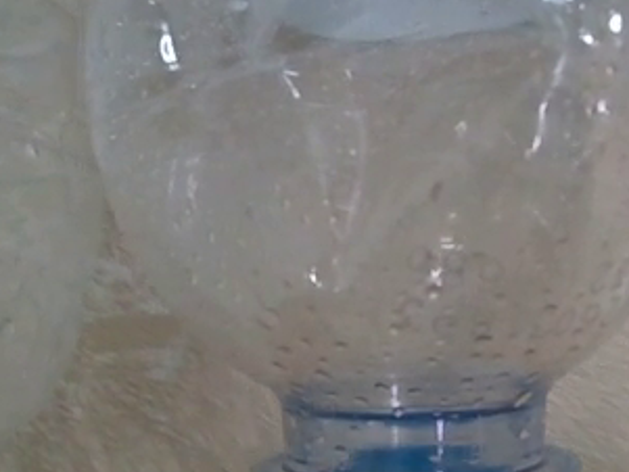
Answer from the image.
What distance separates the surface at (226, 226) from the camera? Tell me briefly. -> Approximately 0.074 m.
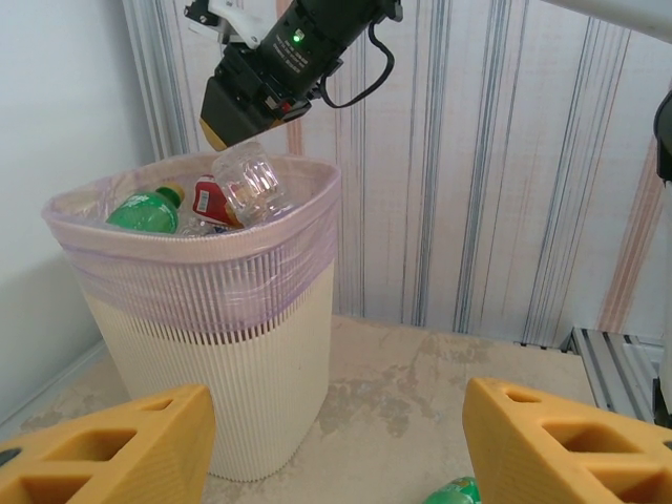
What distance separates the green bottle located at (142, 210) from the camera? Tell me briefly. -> Approximately 0.429 m.
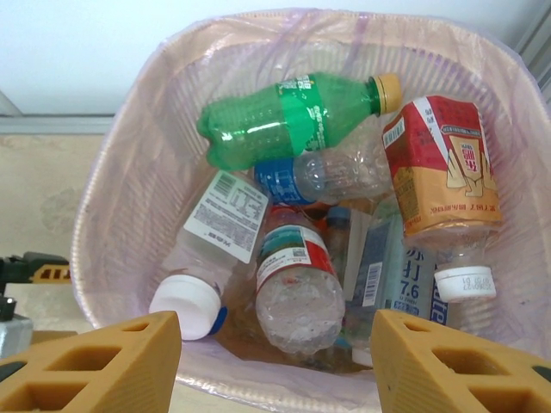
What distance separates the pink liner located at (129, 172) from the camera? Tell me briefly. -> Approximately 0.214 m.
